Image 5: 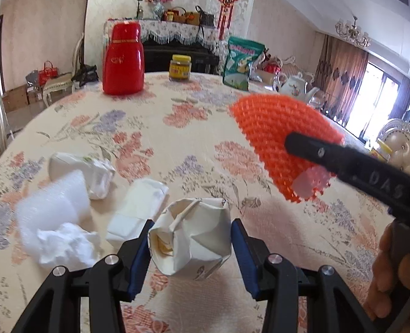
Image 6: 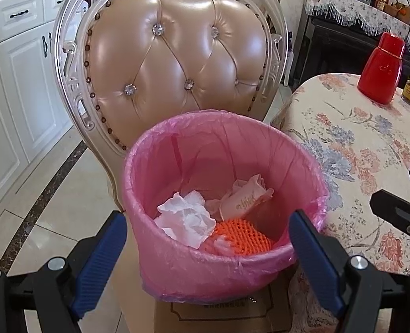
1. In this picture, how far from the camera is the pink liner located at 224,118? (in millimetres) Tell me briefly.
362mm.
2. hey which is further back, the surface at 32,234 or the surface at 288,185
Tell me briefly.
the surface at 32,234
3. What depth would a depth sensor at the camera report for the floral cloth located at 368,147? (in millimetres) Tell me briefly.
Roughly 428mm from the viewpoint.
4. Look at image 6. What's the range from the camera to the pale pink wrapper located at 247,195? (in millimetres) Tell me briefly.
Approximately 375mm.
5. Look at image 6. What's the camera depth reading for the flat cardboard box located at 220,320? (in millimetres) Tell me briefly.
The depth is 339mm.
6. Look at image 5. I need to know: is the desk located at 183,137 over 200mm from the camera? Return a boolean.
true
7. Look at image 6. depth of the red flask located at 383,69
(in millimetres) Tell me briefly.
Its depth is about 581mm.
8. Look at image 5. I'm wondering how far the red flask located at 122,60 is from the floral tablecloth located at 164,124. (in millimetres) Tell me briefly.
It comes to 271mm.
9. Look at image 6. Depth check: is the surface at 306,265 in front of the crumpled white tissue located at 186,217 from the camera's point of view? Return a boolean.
true
